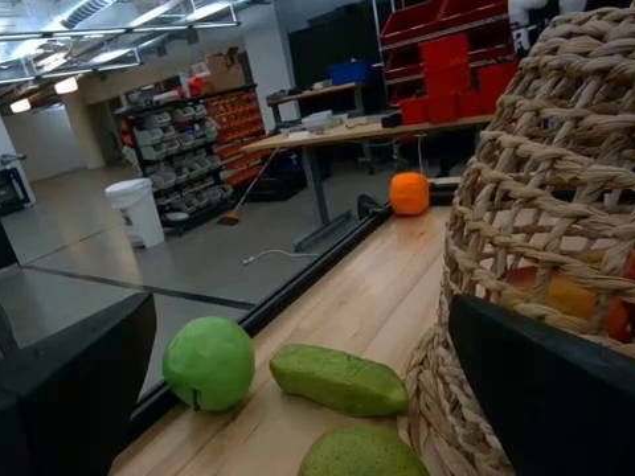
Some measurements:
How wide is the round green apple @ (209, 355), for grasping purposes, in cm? Probably around 7.8 cm.
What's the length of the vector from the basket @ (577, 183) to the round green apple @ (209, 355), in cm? Just about 28.3 cm.
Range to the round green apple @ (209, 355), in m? The depth is 0.358 m.
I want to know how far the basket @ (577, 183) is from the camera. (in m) It's 0.169 m away.
